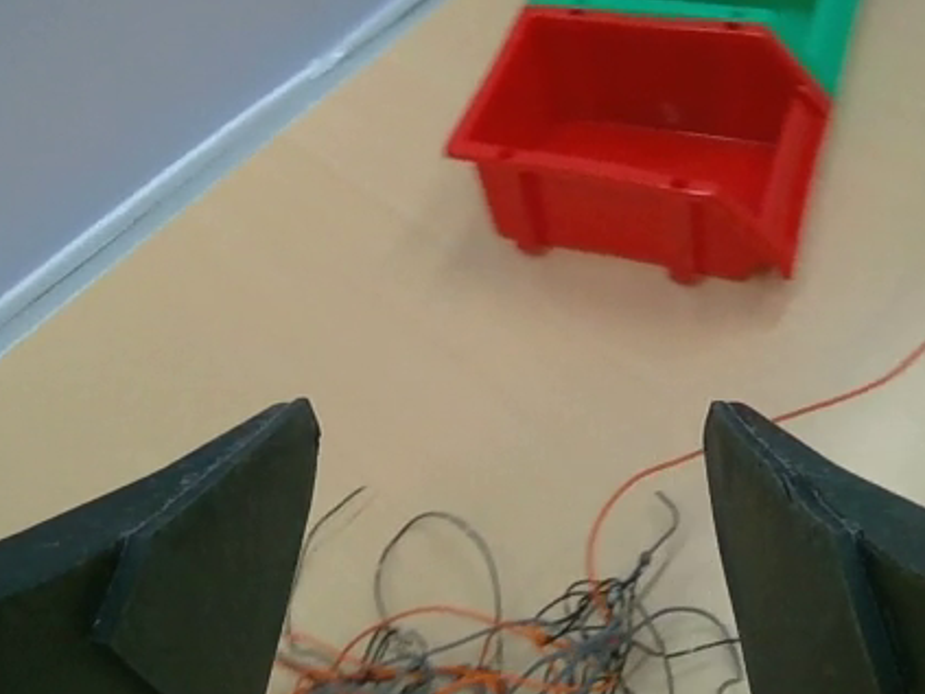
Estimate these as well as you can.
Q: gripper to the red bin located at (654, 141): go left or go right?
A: For the red bin located at (654, 141), it's right.
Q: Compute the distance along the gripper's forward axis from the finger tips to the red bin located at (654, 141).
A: The red bin located at (654, 141): 0.329 m.
